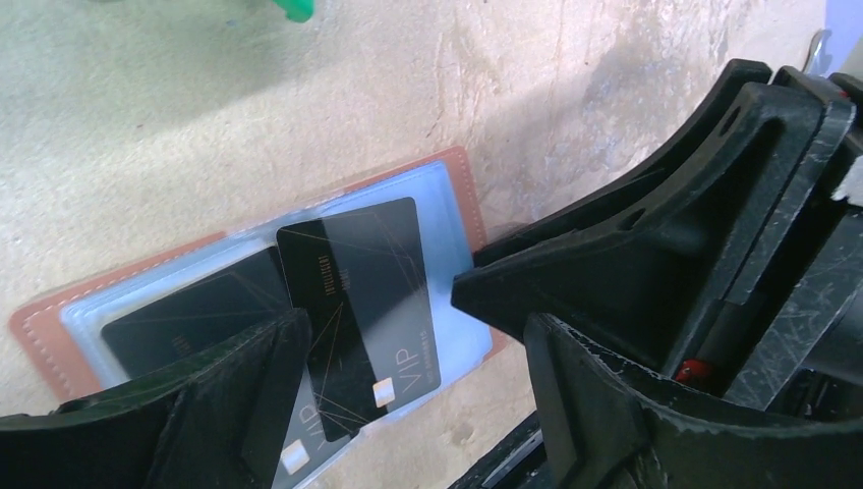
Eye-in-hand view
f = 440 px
Straight-line range from the fingertips to the black VIP card @ column 351, row 252: 4 cm.
